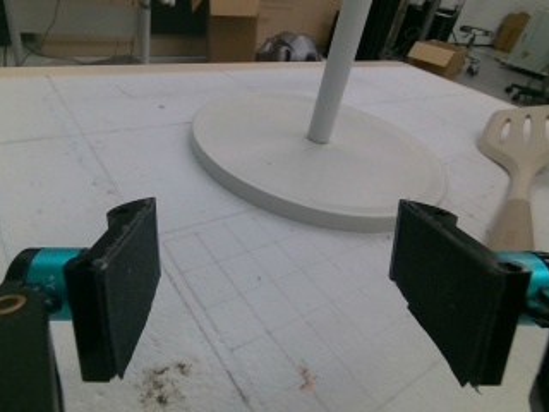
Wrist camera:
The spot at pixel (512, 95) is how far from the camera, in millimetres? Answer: 3384
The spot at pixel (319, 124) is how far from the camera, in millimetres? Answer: 305
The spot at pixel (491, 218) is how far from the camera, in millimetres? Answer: 294
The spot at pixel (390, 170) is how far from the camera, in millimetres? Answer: 300
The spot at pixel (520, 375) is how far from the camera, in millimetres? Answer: 180
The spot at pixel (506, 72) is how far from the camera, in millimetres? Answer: 3940
